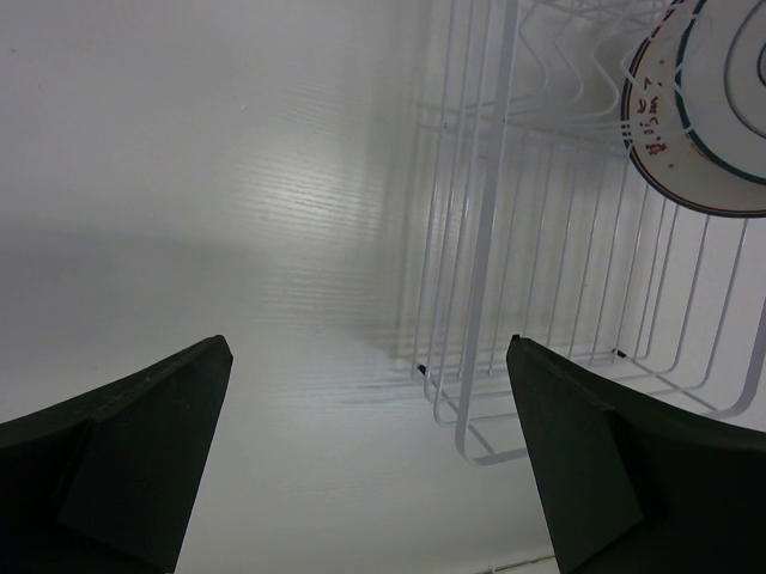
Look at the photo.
required lateral move for the white plate @ (666, 156) ... right
depth at the white plate @ (666, 156) ... 0.391 metres
